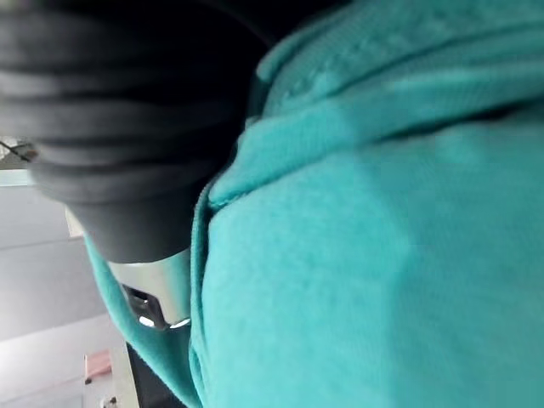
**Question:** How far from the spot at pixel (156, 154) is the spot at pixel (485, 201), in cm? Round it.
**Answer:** The distance is about 7 cm.

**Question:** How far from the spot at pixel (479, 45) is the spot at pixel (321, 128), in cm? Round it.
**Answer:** The distance is about 3 cm.

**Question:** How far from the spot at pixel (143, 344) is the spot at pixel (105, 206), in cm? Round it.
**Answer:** The distance is about 5 cm.

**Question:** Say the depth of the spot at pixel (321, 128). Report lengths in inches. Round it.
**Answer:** 2 in, roughly.

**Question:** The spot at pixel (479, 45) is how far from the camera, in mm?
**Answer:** About 42 mm.

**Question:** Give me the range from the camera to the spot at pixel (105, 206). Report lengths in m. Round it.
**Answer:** About 0.07 m from the camera.

